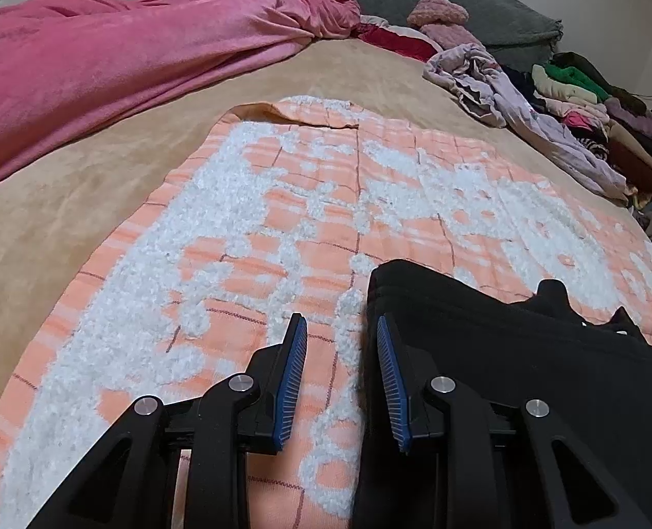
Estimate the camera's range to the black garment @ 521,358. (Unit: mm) 139 mm.
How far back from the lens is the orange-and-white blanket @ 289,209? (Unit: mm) 229 mm.
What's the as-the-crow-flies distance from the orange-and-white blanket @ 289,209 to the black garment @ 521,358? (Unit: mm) 182 mm.
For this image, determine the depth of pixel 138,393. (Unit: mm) 118 mm.
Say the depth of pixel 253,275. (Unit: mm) 178 mm.
